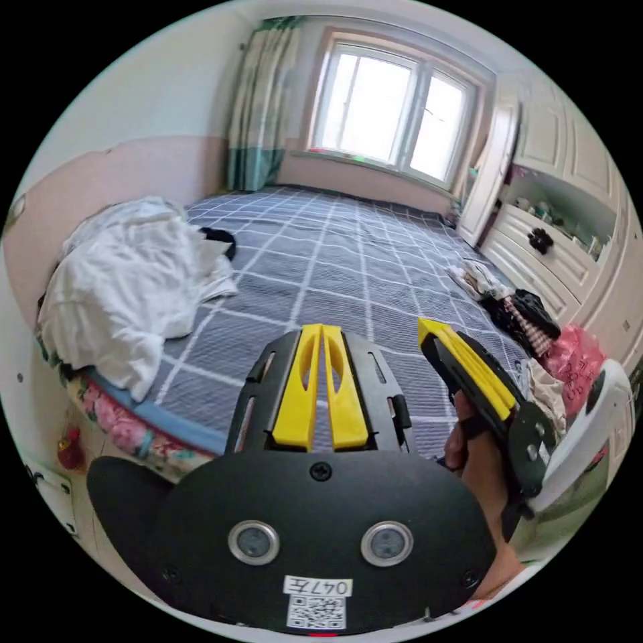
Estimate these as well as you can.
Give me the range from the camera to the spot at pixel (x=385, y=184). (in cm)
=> 161.1 centimetres from the camera.
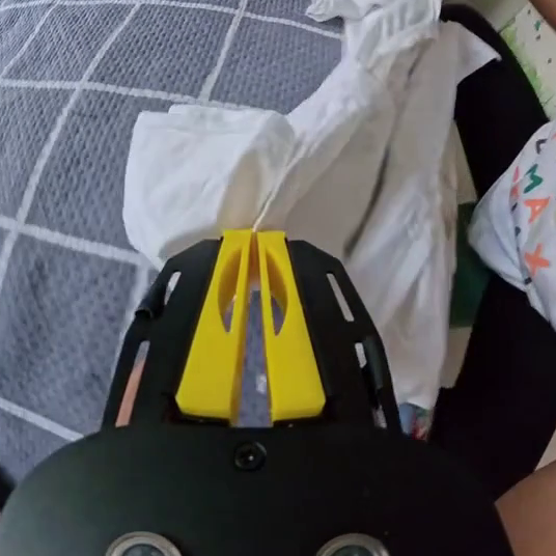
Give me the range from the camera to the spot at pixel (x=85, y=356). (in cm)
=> 24.9 centimetres from the camera.
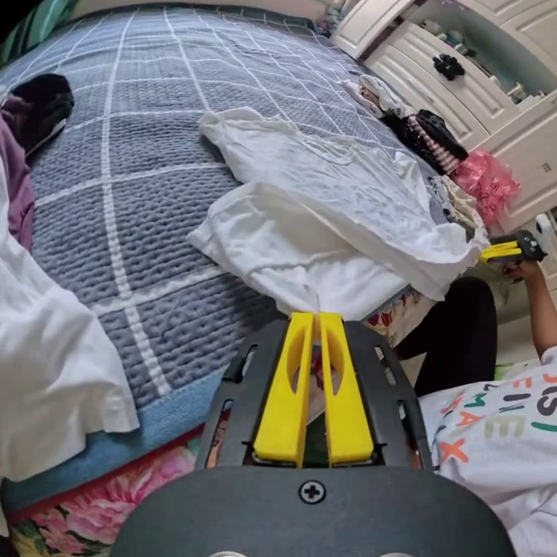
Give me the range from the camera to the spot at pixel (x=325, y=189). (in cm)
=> 41.5 centimetres from the camera.
